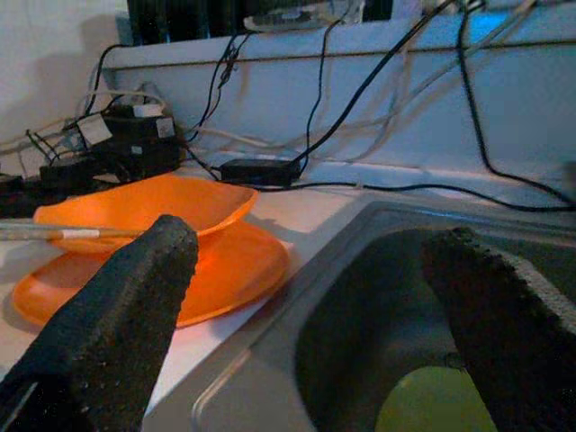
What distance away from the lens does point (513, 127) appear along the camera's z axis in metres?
0.446

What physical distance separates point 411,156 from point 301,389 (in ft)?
1.308

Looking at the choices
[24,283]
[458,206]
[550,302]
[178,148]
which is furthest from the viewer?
[178,148]

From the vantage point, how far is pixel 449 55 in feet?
1.473

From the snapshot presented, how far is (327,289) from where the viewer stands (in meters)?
0.322

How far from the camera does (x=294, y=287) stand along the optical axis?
31.6 centimetres

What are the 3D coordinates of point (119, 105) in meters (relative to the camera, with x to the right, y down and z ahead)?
(-0.326, -0.204, 0.695)

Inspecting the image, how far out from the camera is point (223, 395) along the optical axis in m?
0.210

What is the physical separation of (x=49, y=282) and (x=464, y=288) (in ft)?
1.141

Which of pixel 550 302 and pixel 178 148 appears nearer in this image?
pixel 550 302

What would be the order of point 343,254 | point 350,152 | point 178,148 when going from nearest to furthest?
point 343,254 < point 350,152 < point 178,148

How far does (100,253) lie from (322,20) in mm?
411

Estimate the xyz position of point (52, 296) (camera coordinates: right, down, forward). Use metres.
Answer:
(-0.199, 0.073, 0.303)

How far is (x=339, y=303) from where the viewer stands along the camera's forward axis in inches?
13.26

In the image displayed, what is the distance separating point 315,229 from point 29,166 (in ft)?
1.958

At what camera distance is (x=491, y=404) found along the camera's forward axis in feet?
0.245

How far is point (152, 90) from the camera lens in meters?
0.746

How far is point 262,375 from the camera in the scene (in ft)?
0.735

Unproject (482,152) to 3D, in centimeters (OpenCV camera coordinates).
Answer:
(25.4, -7.6, 46.4)

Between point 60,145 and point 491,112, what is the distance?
772 mm

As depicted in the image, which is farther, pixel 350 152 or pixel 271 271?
pixel 350 152

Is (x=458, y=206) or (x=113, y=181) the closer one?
(x=458, y=206)

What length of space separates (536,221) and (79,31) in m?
0.872
